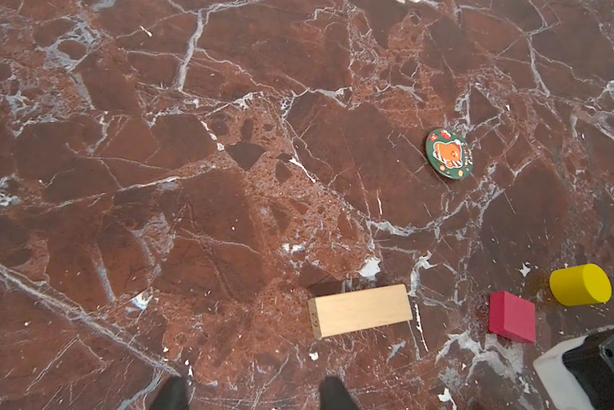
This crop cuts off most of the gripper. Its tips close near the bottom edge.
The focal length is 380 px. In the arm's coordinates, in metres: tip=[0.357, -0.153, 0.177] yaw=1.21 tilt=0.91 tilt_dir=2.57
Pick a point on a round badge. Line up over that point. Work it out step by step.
Round badge: pixel (445, 146)
Spot straight below the gripper: (183, 381)
Offset right in the image ≈ 0.226 m
Offset up in the image ≈ 0.183 m
Image right, in the arm's axes = (cos(yaw), sin(yaw)) = (cos(1.21), sin(1.21)) = (0.353, 0.936)
Image up, in the arm's axes = (-sin(yaw), cos(yaw)) = (-0.936, 0.353)
Move = offset right · image right + offset up · image up = 0.226 · (0.353, 0.936) + 0.183 · (-0.936, 0.353) = (-0.092, 0.276) m
Target = tip + move = (0.357, -0.153) + (-0.092, 0.276) = (0.265, 0.123) m
Length of the move = √((-0.092)² + 0.276²) = 0.291 m
Lined up to begin with (within 0.02 m)? 0.291 ≥ 0.02, so no
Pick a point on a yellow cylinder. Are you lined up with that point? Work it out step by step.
Yellow cylinder: pixel (577, 284)
Spot straight below the gripper: (183, 381)
Offset right in the image ≈ 0.322 m
Offset up in the image ≈ 0.066 m
Image right, in the arm's axes = (cos(yaw), sin(yaw)) = (cos(1.21), sin(1.21)) = (0.353, 0.936)
Image up, in the arm's axes = (-sin(yaw), cos(yaw)) = (-0.936, 0.353)
Move = offset right · image right + offset up · image up = 0.322 · (0.353, 0.936) + 0.066 · (-0.936, 0.353) = (0.052, 0.325) m
Target = tip + move = (0.357, -0.153) + (0.052, 0.325) = (0.409, 0.172) m
Length of the move = √(0.052² + 0.325²) = 0.329 m
Lined up (within 0.02 m)? 0.329 ≥ 0.02, so no
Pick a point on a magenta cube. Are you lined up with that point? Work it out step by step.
Magenta cube: pixel (509, 310)
Spot straight below the gripper: (183, 381)
Offset right in the image ≈ 0.253 m
Offset up in the image ≈ 0.045 m
Image right, in the arm's axes = (cos(yaw), sin(yaw)) = (cos(1.21), sin(1.21)) = (0.353, 0.936)
Image up, in the arm's axes = (-sin(yaw), cos(yaw)) = (-0.936, 0.353)
Move = offset right · image right + offset up · image up = 0.253 · (0.353, 0.936) + 0.045 · (-0.936, 0.353) = (0.047, 0.253) m
Target = tip + move = (0.357, -0.153) + (0.047, 0.253) = (0.404, 0.100) m
Length of the move = √(0.047² + 0.253²) = 0.257 m
Lined up (within 0.02 m)? 0.257 ≥ 0.02, so no
